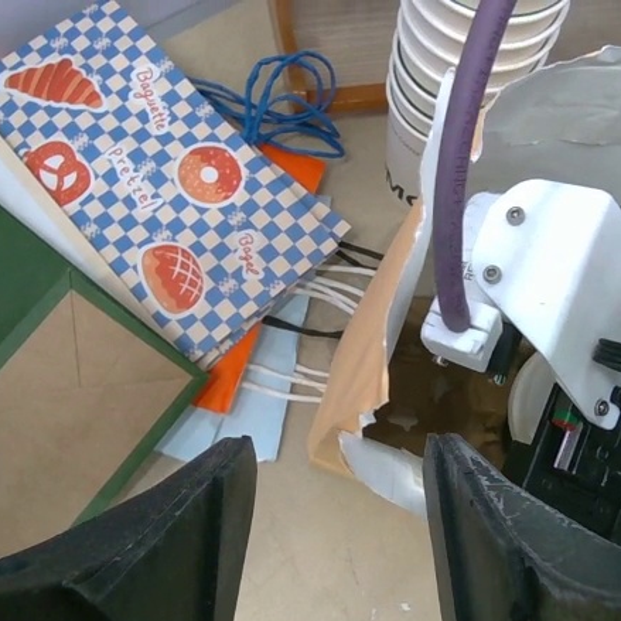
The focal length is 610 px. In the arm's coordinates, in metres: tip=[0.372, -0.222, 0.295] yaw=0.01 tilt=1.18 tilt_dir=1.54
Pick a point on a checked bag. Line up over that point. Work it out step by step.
Checked bag: pixel (161, 184)
Going straight down, the gripper lands at: (320, 523)
Gap right in the image ≈ -0.119 m
Gap up in the image ≈ 0.223 m
Image right, in the arm's axes = (cos(yaw), sin(yaw)) = (cos(0.01), sin(0.01)) = (1.000, 0.010)
Image up, in the arm's axes = (-sin(yaw), cos(yaw)) = (-0.010, 1.000)
Move = gap right × image right + gap up × image up = -0.119 × (1.000, 0.010) + 0.223 × (-0.010, 1.000) = (-0.121, 0.222) m
Target = tip + move = (0.372, -0.222) + (-0.121, 0.222) = (0.251, 0.000) m
Distance to move = √((-0.121)² + 0.222²) = 0.253 m
Lined up before the move (within 0.02 m)? 0.253 ≥ 0.02, so no
